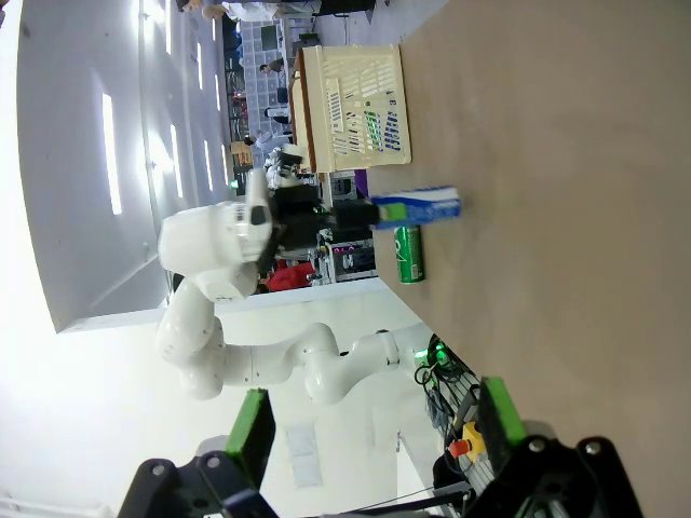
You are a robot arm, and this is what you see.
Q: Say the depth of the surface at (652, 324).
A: Looks like 9.3 inches.
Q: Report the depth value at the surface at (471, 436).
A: The depth is 30.7 inches.
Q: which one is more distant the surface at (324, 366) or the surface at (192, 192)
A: My answer is the surface at (192, 192).
